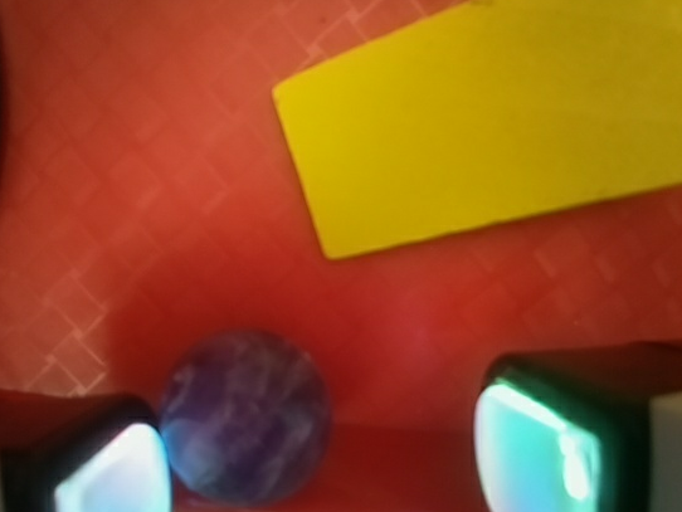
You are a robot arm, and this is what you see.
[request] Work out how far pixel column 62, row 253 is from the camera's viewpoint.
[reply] Roughly 2.8 inches.
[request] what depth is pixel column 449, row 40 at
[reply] Roughly 2.5 inches.
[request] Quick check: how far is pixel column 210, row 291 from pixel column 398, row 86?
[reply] Roughly 1.9 inches.
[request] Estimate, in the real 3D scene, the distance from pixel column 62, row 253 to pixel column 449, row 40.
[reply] Roughly 2.9 inches.
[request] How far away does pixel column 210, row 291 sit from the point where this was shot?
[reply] Roughly 2.9 inches.
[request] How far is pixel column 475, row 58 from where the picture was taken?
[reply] Roughly 2.5 inches.
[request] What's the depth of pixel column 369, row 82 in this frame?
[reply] Roughly 2.6 inches.
